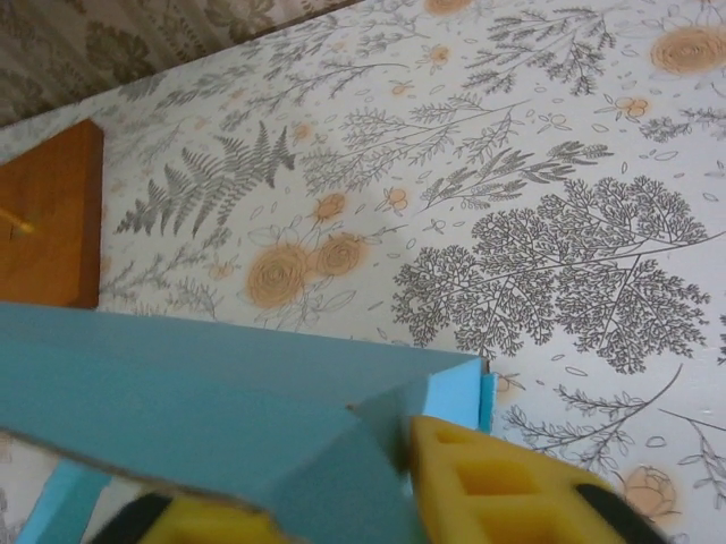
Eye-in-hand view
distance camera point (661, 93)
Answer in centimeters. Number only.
25.3
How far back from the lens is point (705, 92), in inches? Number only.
9.6
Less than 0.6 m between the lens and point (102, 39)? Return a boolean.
true
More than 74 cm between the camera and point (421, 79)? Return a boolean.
false
